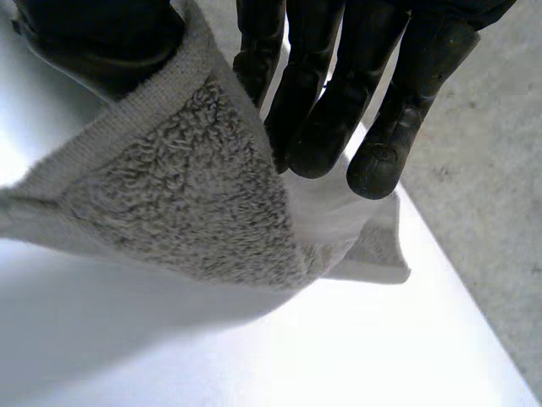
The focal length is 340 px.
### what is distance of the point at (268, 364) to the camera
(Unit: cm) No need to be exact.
21 cm or so.

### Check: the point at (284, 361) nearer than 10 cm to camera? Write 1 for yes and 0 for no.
0

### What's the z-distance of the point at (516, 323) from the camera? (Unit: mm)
The depth is 537 mm.

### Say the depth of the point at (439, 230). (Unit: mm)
Its depth is about 596 mm.

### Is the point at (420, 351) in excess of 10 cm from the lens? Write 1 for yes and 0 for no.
1

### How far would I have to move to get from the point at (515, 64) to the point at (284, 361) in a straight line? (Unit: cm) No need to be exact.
roughly 57 cm

